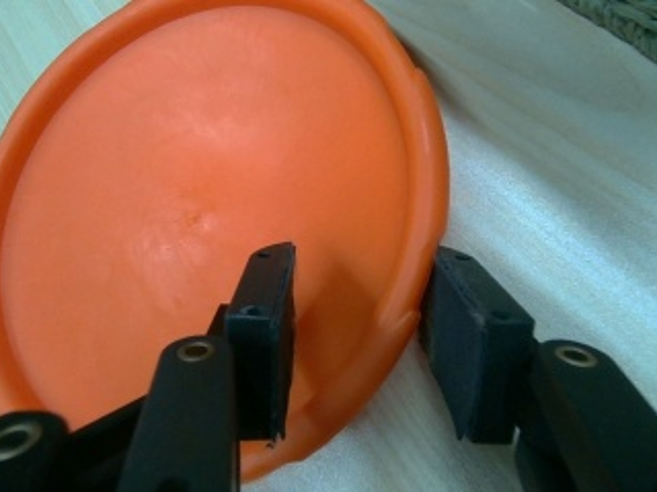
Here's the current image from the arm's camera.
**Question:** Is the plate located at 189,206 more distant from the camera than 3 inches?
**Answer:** yes

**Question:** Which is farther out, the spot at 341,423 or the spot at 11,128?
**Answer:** the spot at 11,128

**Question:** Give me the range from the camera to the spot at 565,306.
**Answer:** 4.1 inches

